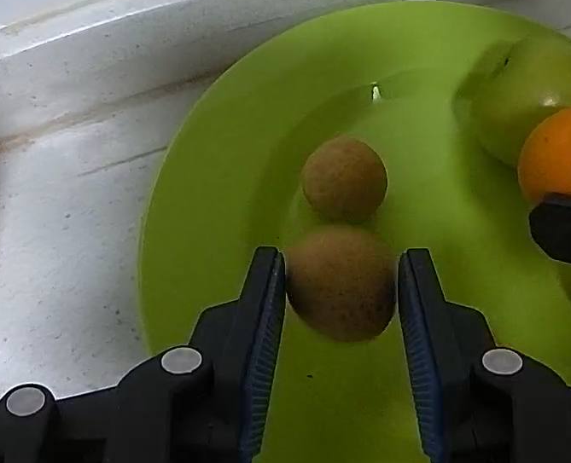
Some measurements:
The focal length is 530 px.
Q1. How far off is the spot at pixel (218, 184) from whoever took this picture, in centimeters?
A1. Close to 17.2 cm.

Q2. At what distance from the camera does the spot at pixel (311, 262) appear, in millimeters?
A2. Around 112 mm.

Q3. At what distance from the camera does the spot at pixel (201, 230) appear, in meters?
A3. 0.165 m from the camera.

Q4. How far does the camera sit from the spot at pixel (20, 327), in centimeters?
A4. The depth is 16.8 cm.

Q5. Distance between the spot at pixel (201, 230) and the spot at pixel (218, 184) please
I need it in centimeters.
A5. Approximately 1.8 cm.

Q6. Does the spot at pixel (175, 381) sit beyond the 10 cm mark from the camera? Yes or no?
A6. No

